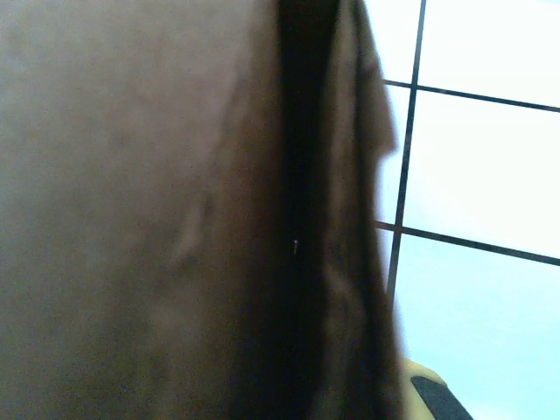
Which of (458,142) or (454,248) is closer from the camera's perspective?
(454,248)

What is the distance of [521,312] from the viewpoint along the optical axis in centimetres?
16.3

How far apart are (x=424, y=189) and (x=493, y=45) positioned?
0.413ft

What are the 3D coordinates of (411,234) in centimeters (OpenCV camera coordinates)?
(6.9, 1.1, 18.1)

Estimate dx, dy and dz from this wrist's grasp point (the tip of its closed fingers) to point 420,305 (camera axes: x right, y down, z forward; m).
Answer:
(0.066, 0.010, 0.073)

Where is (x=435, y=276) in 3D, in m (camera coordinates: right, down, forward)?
(0.078, 0.032, 0.172)

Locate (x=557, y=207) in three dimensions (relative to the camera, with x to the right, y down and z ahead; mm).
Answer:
(150, -3, 184)

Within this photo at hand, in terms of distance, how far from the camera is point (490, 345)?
0.158 meters

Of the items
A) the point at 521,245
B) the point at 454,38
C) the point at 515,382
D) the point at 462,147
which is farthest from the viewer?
the point at 454,38

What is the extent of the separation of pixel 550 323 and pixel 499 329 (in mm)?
25

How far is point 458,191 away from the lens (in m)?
0.190

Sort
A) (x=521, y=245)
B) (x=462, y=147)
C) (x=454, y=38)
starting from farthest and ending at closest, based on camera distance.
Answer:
1. (x=454, y=38)
2. (x=462, y=147)
3. (x=521, y=245)

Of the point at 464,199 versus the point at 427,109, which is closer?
the point at 464,199

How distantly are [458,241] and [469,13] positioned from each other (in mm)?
177

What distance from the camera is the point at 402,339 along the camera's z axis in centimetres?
16.1

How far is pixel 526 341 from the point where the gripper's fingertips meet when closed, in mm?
132

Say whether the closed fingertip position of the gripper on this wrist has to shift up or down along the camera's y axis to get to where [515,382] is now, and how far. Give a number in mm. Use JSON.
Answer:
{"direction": "down", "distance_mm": 41}

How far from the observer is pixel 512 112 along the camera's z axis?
0.688 ft

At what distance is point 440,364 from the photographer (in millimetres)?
156

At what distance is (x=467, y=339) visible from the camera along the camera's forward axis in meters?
0.160

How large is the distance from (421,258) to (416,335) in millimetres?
38

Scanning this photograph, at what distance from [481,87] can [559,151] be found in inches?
2.32

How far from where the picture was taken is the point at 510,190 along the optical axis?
0.621 feet

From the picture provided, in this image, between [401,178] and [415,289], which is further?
[401,178]

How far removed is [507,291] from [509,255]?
0.019 m

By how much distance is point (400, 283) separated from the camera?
17.1cm
